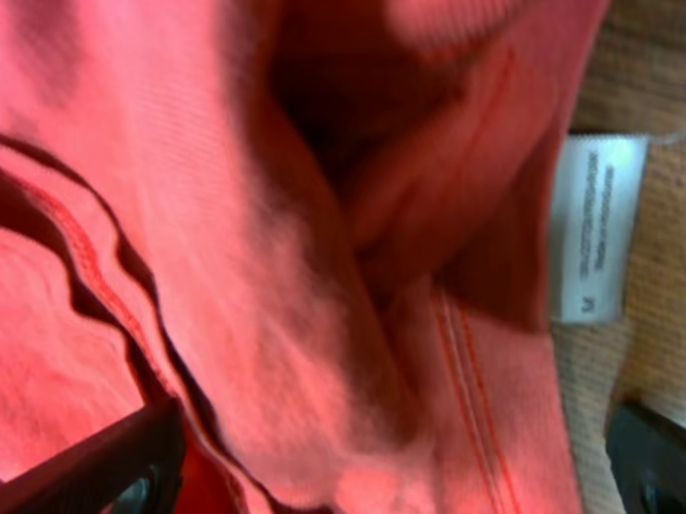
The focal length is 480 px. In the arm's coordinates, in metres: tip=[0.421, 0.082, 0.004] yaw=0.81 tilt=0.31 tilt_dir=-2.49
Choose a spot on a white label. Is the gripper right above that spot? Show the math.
White label: pixel (594, 229)
Spot straight below the gripper: (406, 423)
Gap right in the image ~ 0.031 m
Gap up in the image ~ 0.040 m
Image right, in the arm's axes = (cos(yaw), sin(yaw)) = (cos(0.81), sin(0.81)) = (0.689, 0.724)
Image up, in the arm's axes = (-sin(yaw), cos(yaw)) = (-0.724, 0.689)
Move = gap right * image right + gap up * image up = 0.031 * (0.689, 0.724) + 0.040 * (-0.724, 0.689) = (-0.008, 0.050) m
New position = tip + move = (0.421, 0.082) + (-0.008, 0.050) = (0.413, 0.132) m
Distance to move = sqrt((-0.008)**2 + 0.050**2) = 0.051 m
Lined up (within 0.02 m)? 0.051 >= 0.02, so no
